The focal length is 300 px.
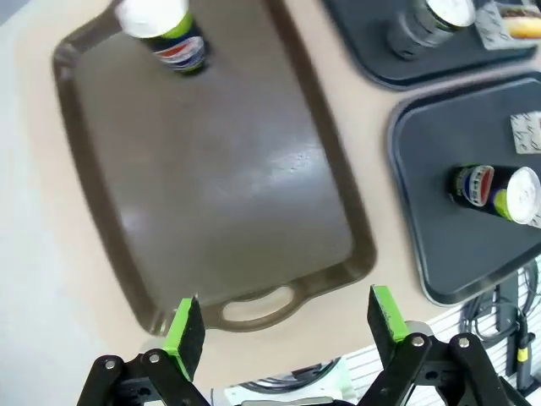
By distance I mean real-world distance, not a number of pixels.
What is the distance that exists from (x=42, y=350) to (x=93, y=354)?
0.117 metres

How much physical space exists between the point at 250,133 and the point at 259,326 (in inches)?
8.21

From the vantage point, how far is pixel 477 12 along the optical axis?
0.904ft

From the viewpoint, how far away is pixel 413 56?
0.940ft

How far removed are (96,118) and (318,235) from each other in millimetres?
293

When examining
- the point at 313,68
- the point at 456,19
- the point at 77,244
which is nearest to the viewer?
the point at 456,19

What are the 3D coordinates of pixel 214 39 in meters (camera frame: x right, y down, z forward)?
(-0.068, -0.196, 0.291)

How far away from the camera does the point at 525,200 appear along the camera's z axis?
21.2 centimetres

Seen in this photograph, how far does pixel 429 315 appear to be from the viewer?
0.360m

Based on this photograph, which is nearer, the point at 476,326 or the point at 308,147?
the point at 308,147

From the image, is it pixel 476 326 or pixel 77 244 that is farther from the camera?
pixel 476 326

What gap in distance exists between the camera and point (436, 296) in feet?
1.144

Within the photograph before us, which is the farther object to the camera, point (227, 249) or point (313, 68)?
point (227, 249)

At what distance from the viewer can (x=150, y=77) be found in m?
0.297

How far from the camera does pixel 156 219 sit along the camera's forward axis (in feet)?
1.074

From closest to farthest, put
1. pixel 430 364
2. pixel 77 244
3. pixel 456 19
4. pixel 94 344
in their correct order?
pixel 430 364 < pixel 456 19 < pixel 77 244 < pixel 94 344

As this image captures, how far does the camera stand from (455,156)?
12.67 inches

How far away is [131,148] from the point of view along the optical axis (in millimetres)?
311

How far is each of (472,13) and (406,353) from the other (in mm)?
277

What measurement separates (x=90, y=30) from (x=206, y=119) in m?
0.195

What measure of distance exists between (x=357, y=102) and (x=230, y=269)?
0.234 meters

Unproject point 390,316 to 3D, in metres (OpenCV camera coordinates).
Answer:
(0.044, 0.038, 0.107)

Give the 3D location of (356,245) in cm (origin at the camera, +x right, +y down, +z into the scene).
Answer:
(9.0, 3.0, 33.4)
